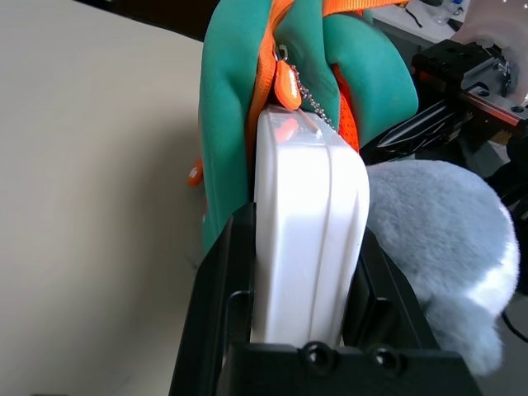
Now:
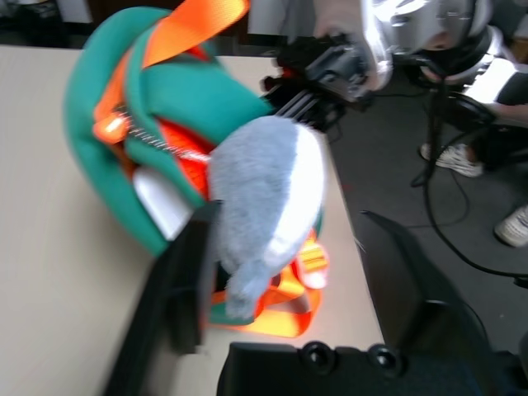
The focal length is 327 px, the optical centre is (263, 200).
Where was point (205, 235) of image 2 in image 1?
on the gripper
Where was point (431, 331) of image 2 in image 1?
on the gripper
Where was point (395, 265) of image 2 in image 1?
on the gripper
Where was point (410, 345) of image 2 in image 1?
on the gripper
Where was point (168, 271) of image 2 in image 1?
on the gripper
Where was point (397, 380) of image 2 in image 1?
on the gripper
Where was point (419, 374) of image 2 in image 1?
on the gripper
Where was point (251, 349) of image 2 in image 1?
on the gripper
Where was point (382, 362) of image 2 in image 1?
on the gripper
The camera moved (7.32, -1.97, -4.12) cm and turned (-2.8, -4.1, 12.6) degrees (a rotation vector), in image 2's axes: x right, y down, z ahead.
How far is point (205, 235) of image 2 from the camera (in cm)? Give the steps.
In image 1: it moves with the camera, so can't triangulate
Estimated depth: about 9.9 cm
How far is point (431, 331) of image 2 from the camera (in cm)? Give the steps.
In image 1: it moves with the camera, so can't triangulate
Estimated depth: about 8.2 cm
